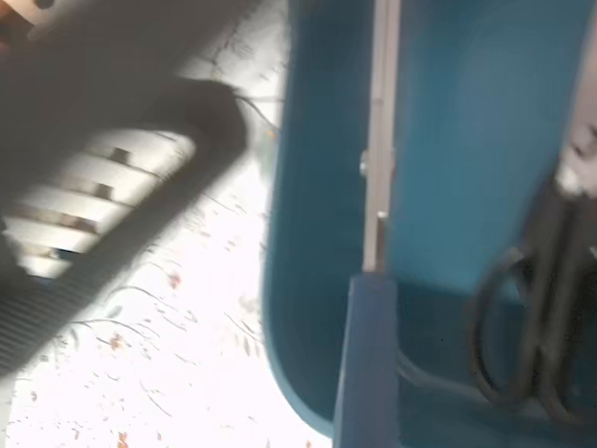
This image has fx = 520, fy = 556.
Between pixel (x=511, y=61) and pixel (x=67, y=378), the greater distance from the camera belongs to pixel (x=67, y=378).
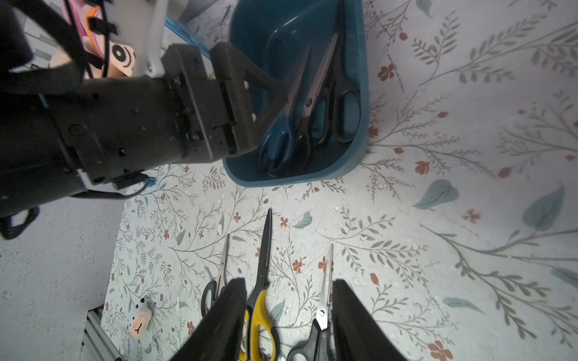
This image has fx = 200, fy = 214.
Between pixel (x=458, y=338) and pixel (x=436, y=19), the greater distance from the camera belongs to pixel (x=436, y=19).
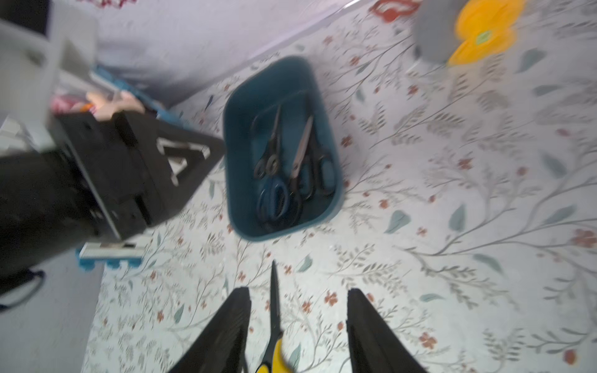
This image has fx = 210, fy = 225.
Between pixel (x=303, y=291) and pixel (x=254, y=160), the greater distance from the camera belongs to pixel (x=254, y=160).
